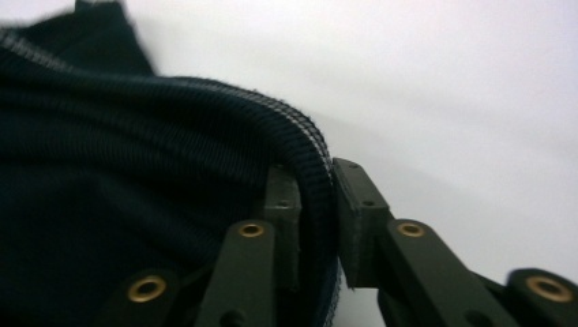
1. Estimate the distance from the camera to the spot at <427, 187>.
15.3cm
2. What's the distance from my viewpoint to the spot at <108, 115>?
13.1cm
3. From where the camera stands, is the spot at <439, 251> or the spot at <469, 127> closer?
the spot at <439, 251>
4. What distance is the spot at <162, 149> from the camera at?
11.9cm
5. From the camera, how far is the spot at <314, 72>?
19.1cm
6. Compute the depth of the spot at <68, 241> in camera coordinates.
12.0cm
